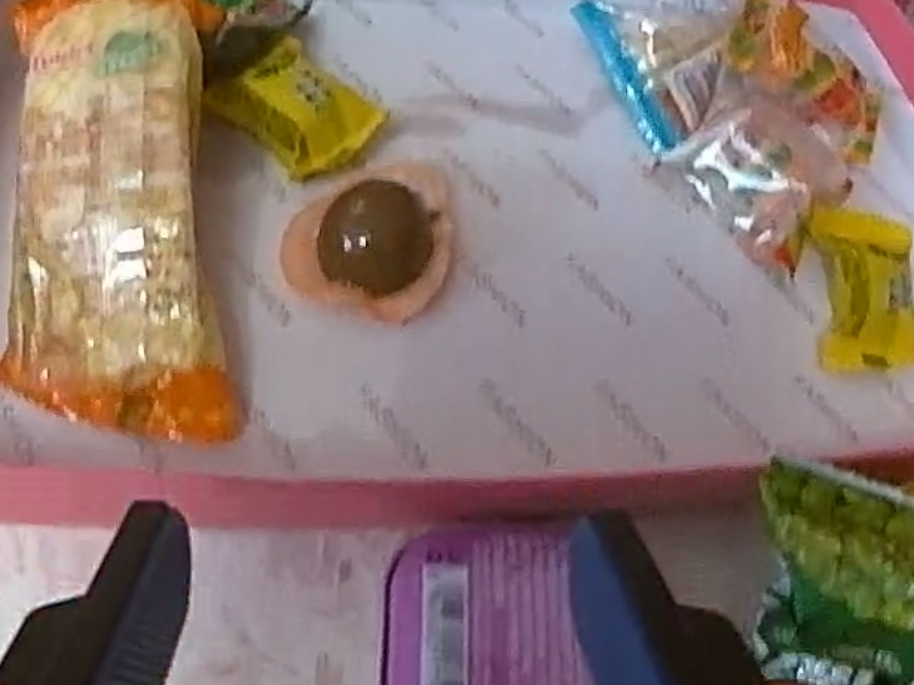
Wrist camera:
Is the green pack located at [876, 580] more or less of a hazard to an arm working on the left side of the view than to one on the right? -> less
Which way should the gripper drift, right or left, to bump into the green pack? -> right
